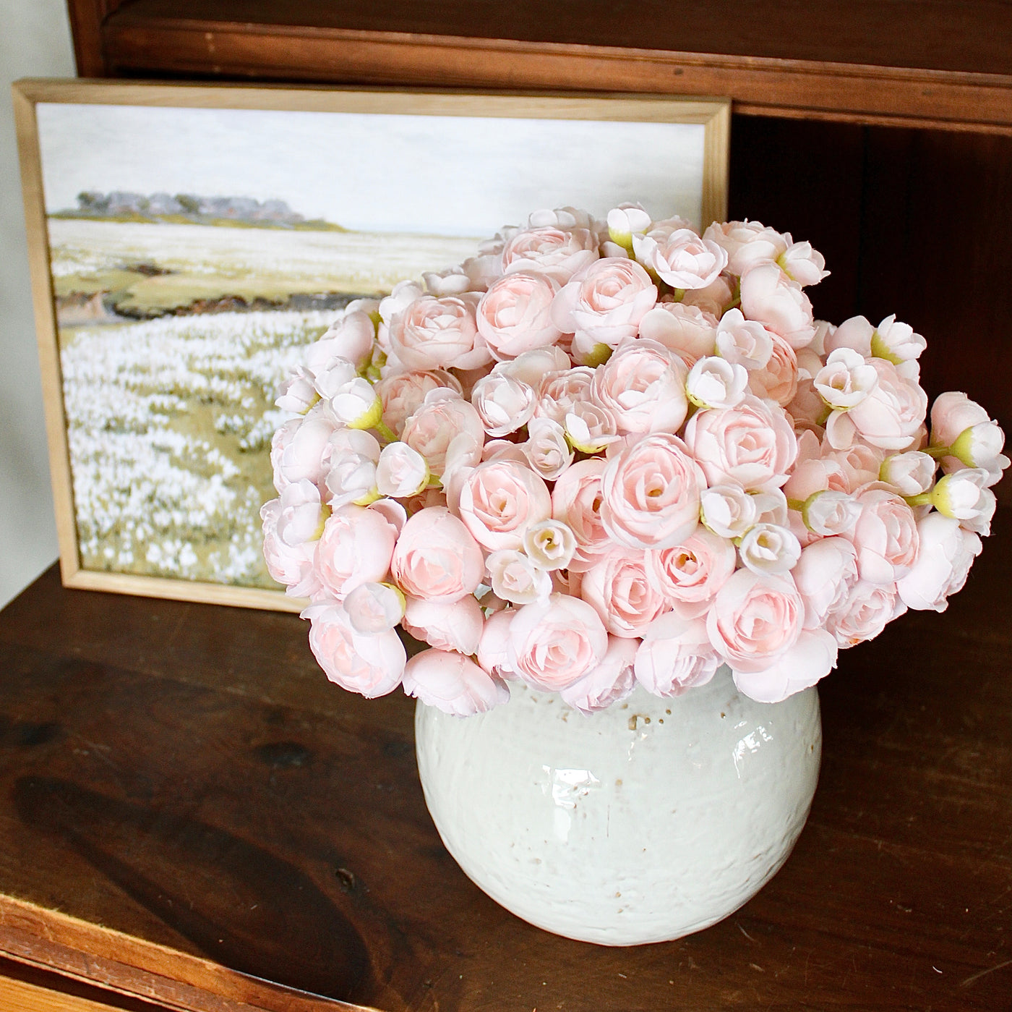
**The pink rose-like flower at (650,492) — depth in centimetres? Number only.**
62.3

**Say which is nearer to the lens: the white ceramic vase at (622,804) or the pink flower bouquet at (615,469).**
pink flower bouquet

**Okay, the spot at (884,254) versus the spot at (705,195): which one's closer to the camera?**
spot at (705,195)

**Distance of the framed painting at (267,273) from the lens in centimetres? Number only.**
100.4

